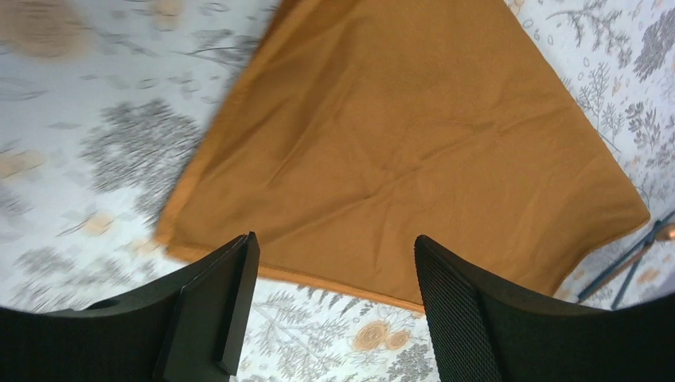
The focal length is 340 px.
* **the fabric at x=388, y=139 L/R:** Right.
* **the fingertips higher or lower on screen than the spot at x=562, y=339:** Higher.
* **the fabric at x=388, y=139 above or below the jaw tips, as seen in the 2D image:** Above.
